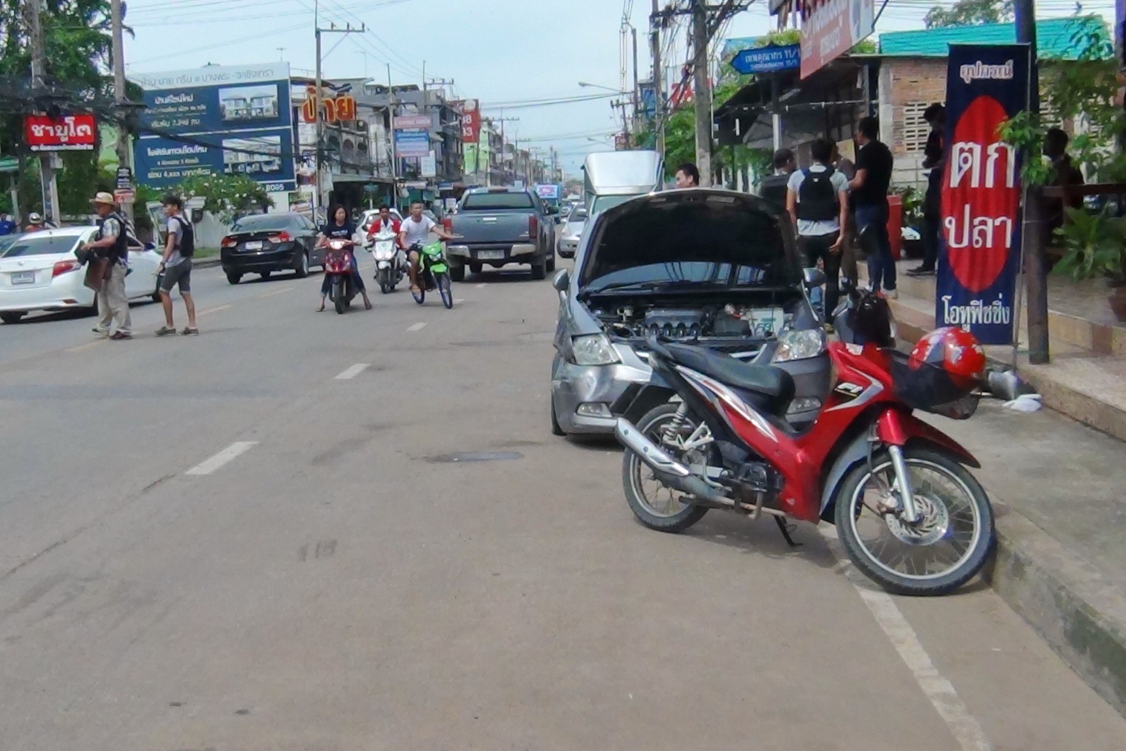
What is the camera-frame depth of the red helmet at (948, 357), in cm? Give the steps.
Edge pixels: (915, 343), (985, 370)
True span parallel to the image plane ≈ 29.8 cm
Span in the image = sqrt((985 - 915)^2 + (370 - 343)^2) = 75 px
Focal length ≈ 1330 px
Distance from the camera = focal length * true span / span in the image = 1330 * 29.8 / 75 = 528.5 cm
